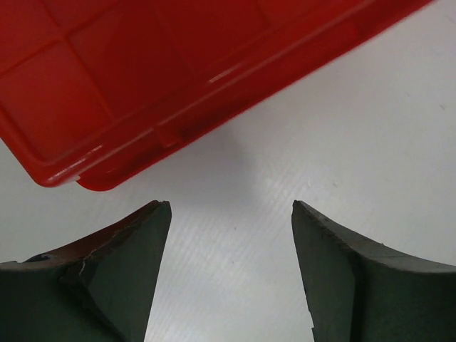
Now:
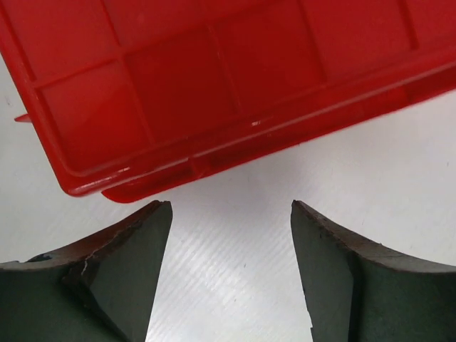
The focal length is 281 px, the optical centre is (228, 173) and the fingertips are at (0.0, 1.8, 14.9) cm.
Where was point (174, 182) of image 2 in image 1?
[149, 161]
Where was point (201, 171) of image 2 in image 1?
[173, 142]
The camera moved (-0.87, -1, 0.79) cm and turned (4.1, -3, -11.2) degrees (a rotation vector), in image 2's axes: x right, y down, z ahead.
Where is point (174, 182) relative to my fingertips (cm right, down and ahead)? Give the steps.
Same point in image 1: (149, 161)
Lens distortion: small
Without the rotation = (149, 161) rotated by (-4.1, 3, 11.2) degrees = (167, 168)
Parallax in y = 168 - 182 = -14 px
Pixels from centre = 168 - 173 = -5 px
Depth = (focal length * move down - pixels from centre * move ahead) / parallax = (281 * (-1) - (-5) * 0.79) / (-14) = (-281 - (-3.95)) / (-14) = -277.05 / (-14) = 19.8 cm
Right of the camera = (x - centre x) * depth / focal length = (174 - 228) * 19.8 / 281 = -3.8 cm
Down from the camera = (y - centre y) * depth / focal length = (182 - 173) * 19.8 / 281 = 0.6 cm
From the fingertips = (right, down, depth) - fingertips = (-3.8, 0.6, 19.8) - (0.0, 1.8, 14.9) = (-3.8, -1.2, 4.9) cm
Between the fingers? no
